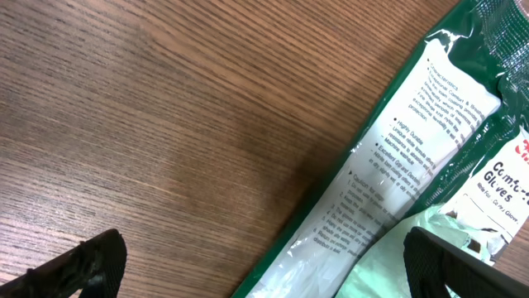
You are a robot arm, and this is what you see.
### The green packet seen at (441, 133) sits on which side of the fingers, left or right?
right

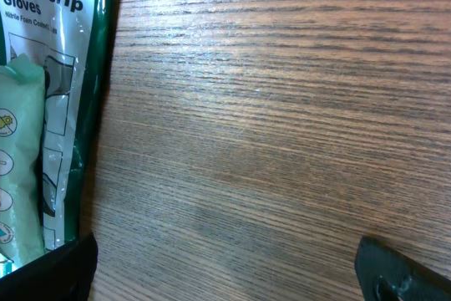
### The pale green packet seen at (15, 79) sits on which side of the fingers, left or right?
left

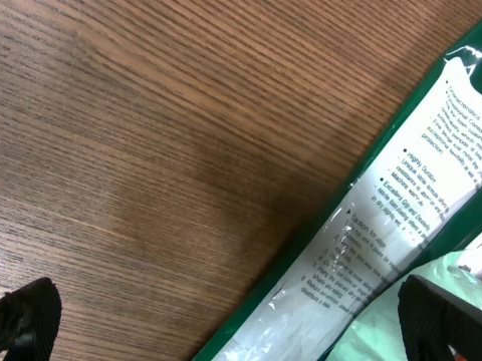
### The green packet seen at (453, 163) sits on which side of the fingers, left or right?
right

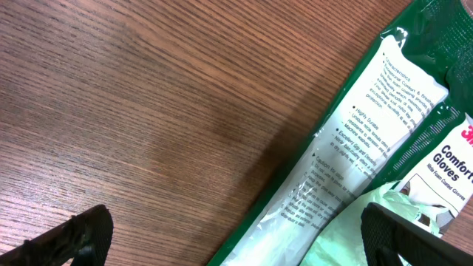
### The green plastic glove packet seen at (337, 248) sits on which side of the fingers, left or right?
right

